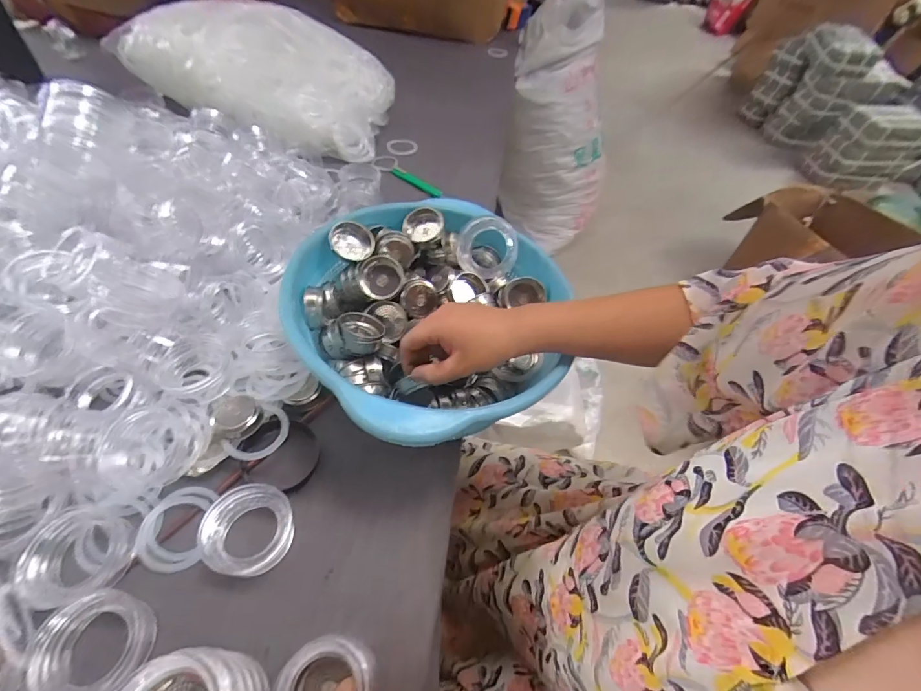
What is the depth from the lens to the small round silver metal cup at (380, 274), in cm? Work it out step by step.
Edges: (357, 277), (405, 278)
Actual size across the line of sight: about 5.1 cm
Apparent size = sqrt((405 - 357)^2 + (278 - 277)^2) = 48 px
Focal length: about 420 px
Depth = focal length * actual size / apparent size = 420 * 5.1 / 48 = 44.6 cm
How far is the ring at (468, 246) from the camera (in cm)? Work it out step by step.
Edges: (486, 216), (486, 279)
Actual size across the line of sight: about 7.2 cm
Apparent size = 279 - 216 = 63 px
Depth = focal length * actual size / apparent size = 420 * 7.2 / 63 = 48.0 cm
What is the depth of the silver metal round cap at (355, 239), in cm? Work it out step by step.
Edges: (328, 241), (375, 241)
Actual size across the line of sight: about 5.0 cm
Apparent size = 375 - 328 = 47 px
Depth = focal length * actual size / apparent size = 420 * 5.0 / 47 = 44.7 cm
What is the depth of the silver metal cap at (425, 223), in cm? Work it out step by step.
Edges: (402, 225), (444, 225)
Actual size across the line of sight: about 4.9 cm
Apparent size = 444 - 402 = 42 px
Depth = focal length * actual size / apparent size = 420 * 4.9 / 42 = 49.0 cm
